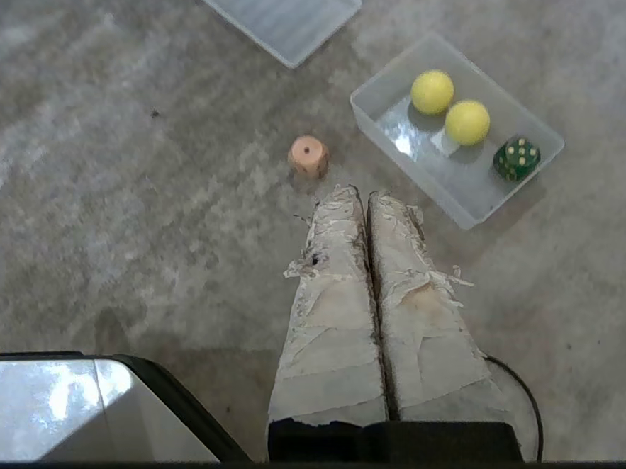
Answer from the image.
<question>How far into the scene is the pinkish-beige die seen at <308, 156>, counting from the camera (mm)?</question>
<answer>Roughly 691 mm</answer>
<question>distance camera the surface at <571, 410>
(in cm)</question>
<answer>Roughly 60.9 cm</answer>
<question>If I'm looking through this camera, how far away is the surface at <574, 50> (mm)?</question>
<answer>Roughly 758 mm</answer>
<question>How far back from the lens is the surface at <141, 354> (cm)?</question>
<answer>Roughly 68.1 cm</answer>
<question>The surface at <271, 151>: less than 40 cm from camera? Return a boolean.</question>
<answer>False</answer>
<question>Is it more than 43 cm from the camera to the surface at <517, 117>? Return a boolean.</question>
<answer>True</answer>
